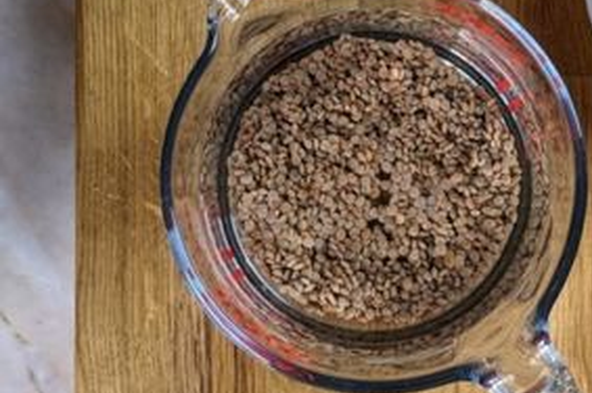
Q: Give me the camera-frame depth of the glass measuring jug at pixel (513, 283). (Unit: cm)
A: Its depth is about 83.8 centimetres.
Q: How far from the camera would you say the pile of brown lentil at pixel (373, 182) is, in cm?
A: That's 82.5 centimetres.
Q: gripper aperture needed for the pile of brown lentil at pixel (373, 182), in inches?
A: Somewhere near 4.6 inches.
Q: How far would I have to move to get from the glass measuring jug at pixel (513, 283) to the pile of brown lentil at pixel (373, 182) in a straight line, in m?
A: Around 0.070 metres, point to point.
